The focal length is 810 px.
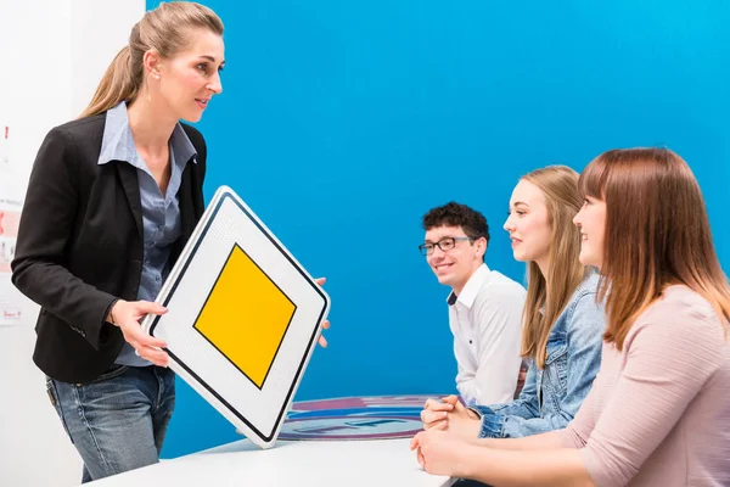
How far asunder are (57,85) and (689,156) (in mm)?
2448

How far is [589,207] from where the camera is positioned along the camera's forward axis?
4.54ft

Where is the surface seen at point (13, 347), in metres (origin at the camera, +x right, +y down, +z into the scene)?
(-1.29, 0.38, 2.99)

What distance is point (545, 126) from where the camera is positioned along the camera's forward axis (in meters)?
3.04

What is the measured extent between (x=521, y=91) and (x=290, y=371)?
168 cm

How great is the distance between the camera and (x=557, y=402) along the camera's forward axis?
1759 mm

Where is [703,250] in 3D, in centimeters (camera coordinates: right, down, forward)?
(53, 1, 127)

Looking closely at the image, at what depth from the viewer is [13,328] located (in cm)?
298

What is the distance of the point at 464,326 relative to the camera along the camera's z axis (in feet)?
9.05

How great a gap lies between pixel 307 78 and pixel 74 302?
195cm

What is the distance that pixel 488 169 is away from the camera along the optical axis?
3.11 meters

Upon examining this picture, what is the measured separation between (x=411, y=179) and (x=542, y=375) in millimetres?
1476

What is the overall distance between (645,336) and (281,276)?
93 cm

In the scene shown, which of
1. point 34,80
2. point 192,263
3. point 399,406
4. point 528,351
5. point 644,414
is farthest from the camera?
point 34,80

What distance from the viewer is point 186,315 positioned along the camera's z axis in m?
1.59

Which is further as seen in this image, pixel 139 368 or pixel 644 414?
pixel 139 368

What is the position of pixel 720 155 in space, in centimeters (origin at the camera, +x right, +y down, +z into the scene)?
(125, -31, 286)

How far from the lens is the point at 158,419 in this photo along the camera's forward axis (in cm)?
180

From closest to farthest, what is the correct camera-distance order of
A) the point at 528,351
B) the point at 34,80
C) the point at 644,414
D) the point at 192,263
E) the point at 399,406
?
the point at 644,414 < the point at 192,263 < the point at 528,351 < the point at 399,406 < the point at 34,80

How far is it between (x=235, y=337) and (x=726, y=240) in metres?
1.90

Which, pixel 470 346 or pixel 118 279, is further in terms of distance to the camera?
pixel 470 346

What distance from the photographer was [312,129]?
3.31 metres
